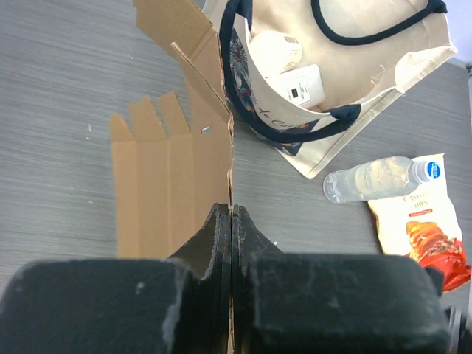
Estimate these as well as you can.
the bottle at pixel <394, 176> physical width: 6.0 centimetres.
the bottle at pixel <394, 176> camera depth: 41.6 centimetres.
